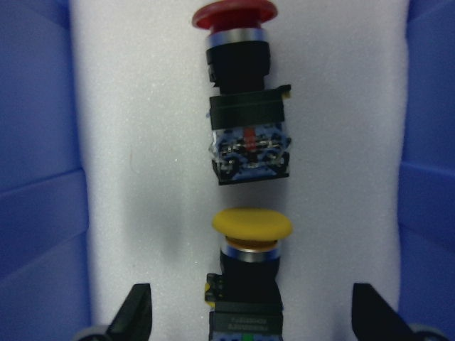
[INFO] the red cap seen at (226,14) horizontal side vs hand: left
